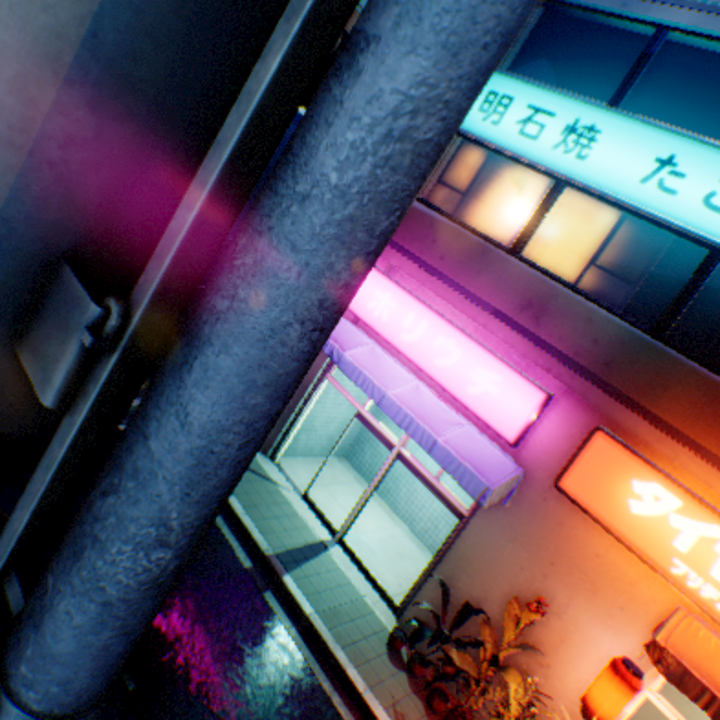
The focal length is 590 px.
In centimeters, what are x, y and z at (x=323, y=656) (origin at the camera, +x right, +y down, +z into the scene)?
(-63, 465, 1009)

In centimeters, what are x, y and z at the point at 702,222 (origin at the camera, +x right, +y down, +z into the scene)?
(512, -212, 903)

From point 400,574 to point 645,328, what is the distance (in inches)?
276

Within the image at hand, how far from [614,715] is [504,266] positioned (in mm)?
6755

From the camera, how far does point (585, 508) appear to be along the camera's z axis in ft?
32.2

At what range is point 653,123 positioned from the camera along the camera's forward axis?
948 cm

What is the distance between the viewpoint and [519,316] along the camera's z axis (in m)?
10.6

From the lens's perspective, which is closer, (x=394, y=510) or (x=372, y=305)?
(x=372, y=305)

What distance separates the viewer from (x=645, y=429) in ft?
30.7

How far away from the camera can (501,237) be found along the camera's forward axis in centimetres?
1157

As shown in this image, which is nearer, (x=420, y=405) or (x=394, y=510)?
(x=420, y=405)

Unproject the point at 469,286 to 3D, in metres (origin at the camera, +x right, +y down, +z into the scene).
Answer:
(2.04, -1.44, 11.15)

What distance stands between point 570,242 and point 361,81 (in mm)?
10937

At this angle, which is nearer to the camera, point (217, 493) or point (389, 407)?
point (217, 493)

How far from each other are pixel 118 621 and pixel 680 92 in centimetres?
1192

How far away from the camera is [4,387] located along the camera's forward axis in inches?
48.2

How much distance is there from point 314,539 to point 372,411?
4.55 meters

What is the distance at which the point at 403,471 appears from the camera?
15382mm

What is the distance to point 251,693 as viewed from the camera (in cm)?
871

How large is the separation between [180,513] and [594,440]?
9807 mm

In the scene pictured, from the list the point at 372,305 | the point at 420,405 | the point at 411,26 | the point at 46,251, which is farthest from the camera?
the point at 372,305

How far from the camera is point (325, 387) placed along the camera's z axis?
13.9 metres

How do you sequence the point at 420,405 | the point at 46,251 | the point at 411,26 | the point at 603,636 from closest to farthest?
the point at 411,26
the point at 46,251
the point at 603,636
the point at 420,405
